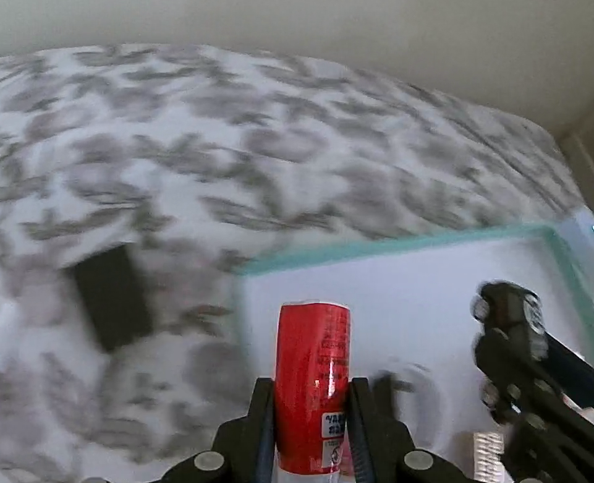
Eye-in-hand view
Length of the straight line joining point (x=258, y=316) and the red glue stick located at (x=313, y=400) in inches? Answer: 5.0 inches
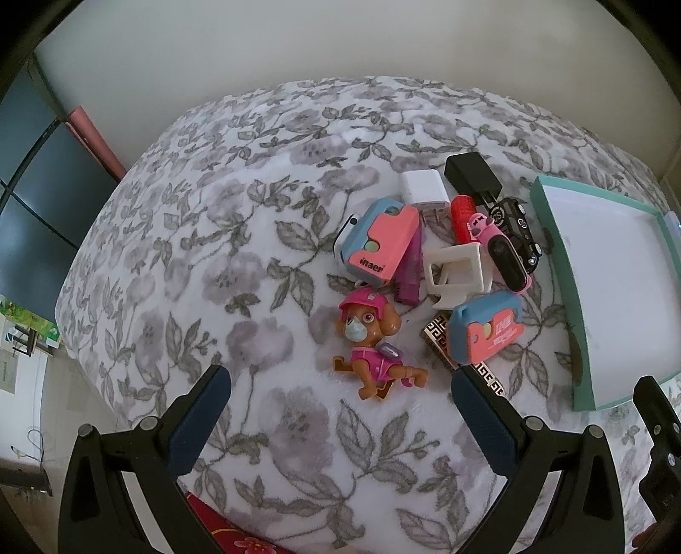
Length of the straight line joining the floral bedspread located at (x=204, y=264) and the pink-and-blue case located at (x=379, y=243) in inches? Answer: 7.5 inches
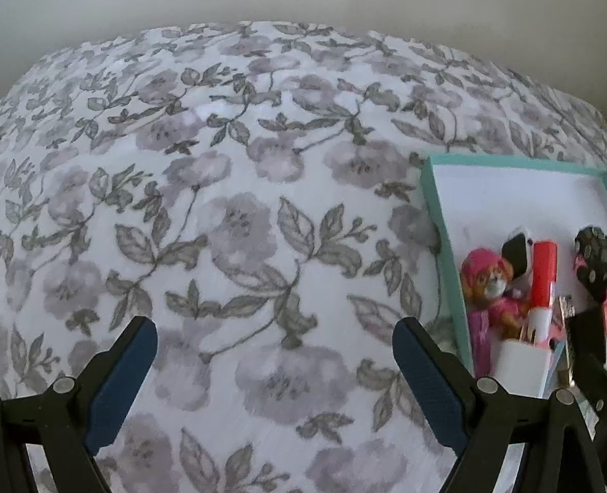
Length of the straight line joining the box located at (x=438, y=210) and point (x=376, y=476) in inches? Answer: 7.8 inches
